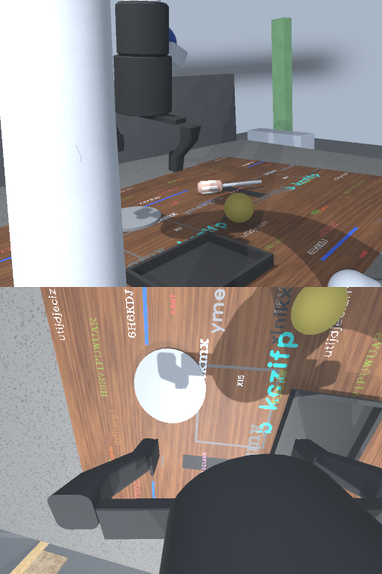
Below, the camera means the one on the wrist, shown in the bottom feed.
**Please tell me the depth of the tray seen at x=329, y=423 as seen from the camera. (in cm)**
20.1

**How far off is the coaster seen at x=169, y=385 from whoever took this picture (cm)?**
21.2

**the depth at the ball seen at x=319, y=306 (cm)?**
13.6

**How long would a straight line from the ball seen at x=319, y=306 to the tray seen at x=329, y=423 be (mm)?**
123

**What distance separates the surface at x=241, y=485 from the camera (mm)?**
45

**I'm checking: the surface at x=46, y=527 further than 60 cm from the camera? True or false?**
false

